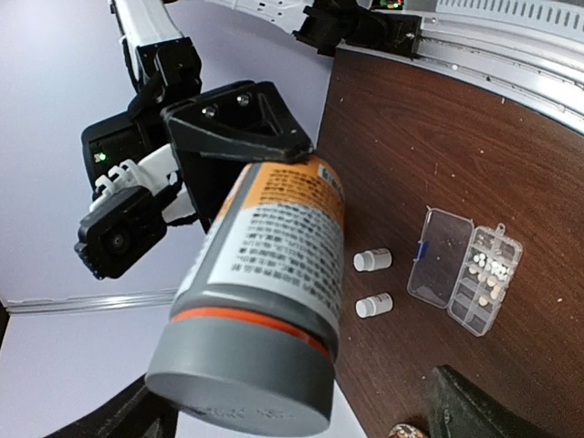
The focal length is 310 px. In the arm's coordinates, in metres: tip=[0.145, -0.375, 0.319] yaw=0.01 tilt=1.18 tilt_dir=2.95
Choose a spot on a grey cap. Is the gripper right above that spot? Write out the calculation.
Grey cap: pixel (242, 376)
Spot straight below the gripper: (303, 387)
Error right in the picture ≈ 0.022 m, ignoring height (the point only appears left of the landing spot because of the viewpoint)
Error up in the picture ≈ 0.030 m
Picture right, in the arm's axes = (cos(yaw), sin(yaw)) = (cos(0.01), sin(0.01)) = (1.000, 0.010)
Picture up, in the arm's axes = (-sin(yaw), cos(yaw)) = (-0.010, 1.000)
Move = error right · picture right + error up · picture up = 0.022 · (1.000, 0.010) + 0.030 · (-0.010, 1.000) = (0.022, 0.030) m
New position = tip + move = (0.145, -0.375) + (0.022, 0.030) = (0.167, -0.345) m
Distance to move = √(0.022² + 0.030²) = 0.037 m
Lined up (within 0.02 m)? 0.037 ≥ 0.02, so no
